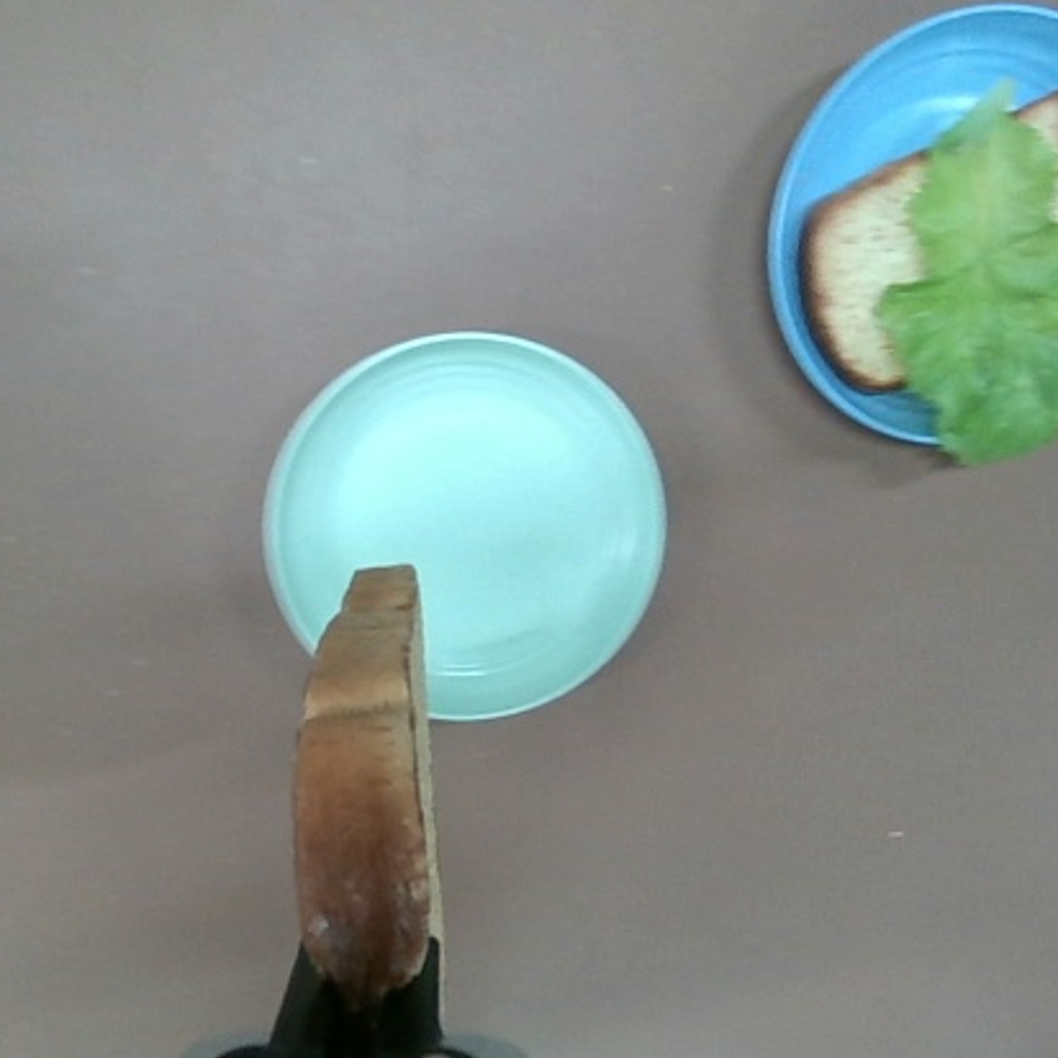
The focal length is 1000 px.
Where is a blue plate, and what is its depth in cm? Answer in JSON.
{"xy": [476, 460], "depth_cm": 51.2}
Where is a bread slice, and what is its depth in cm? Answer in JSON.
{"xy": [858, 250], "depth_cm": 47.8}
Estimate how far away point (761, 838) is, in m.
0.586
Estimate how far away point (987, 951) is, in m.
0.614
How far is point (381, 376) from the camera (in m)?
0.491
